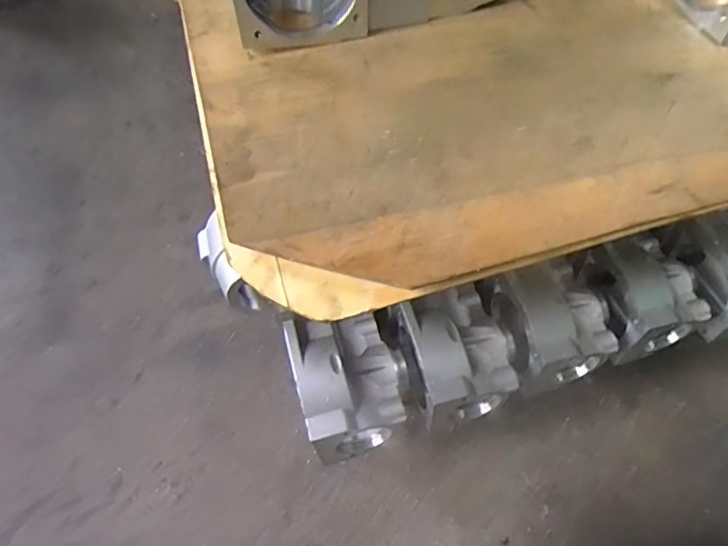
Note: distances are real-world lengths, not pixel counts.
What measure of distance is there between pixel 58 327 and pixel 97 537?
0.422 metres

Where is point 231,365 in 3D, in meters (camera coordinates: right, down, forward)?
(-0.257, 0.181, 1.027)

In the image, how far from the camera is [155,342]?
1.059 metres

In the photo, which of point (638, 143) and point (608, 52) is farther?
point (608, 52)

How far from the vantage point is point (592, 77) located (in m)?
0.692

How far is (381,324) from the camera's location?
0.857m

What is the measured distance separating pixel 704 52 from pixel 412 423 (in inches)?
29.52

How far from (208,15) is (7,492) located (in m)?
0.864

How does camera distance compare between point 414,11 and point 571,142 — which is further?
point 414,11

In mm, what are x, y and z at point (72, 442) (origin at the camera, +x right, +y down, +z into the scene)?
(-532, 310, 977)

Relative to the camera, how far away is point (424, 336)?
2.261 feet

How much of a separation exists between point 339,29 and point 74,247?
82.8 cm

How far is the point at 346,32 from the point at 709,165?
0.504 m

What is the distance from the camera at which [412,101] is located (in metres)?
0.678

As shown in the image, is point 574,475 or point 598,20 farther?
point 574,475

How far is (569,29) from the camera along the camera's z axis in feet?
2.466

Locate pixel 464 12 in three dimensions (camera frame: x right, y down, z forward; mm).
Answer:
(154, -399, 790)

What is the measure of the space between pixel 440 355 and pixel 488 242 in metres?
0.199

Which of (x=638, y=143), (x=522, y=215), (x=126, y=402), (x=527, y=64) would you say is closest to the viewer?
(x=522, y=215)

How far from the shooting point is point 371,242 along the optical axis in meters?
0.560

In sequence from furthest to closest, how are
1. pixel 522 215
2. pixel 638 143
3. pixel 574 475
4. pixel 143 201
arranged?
pixel 143 201 > pixel 574 475 > pixel 638 143 > pixel 522 215

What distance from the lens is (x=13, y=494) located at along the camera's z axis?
924 mm

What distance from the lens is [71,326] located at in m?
1.080
